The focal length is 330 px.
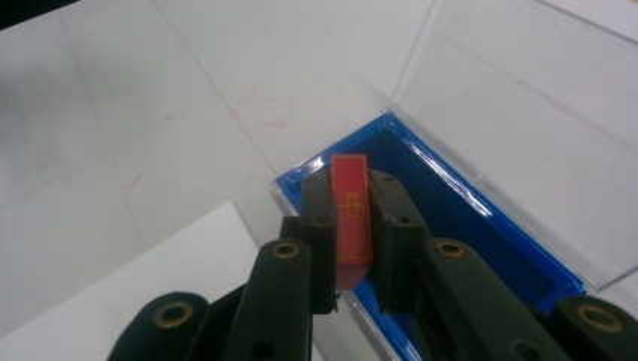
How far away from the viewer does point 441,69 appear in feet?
0.784

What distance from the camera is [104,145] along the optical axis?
0.244 meters

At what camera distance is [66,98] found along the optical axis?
27.8 cm

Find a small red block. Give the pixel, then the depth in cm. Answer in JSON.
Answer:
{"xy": [349, 215], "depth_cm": 9.2}

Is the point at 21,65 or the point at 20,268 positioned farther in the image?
the point at 21,65

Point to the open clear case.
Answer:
[483,218]

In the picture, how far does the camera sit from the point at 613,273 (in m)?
0.155

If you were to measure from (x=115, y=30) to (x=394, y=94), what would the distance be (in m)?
0.287

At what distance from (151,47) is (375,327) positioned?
303 millimetres

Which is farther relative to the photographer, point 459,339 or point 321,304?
point 321,304

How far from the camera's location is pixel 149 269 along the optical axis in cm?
18.4

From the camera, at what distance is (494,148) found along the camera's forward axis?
199 mm

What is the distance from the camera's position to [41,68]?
0.306 meters

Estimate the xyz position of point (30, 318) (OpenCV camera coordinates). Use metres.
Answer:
(-0.161, 0.077, 0.182)

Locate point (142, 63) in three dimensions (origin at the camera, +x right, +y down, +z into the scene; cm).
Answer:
(-15.8, -10.4, 29.1)

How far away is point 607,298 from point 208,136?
9.63 inches

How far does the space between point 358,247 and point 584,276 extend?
13.9 cm

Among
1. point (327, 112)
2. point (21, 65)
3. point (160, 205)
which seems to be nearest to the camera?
point (160, 205)

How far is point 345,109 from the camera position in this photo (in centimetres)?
23.2
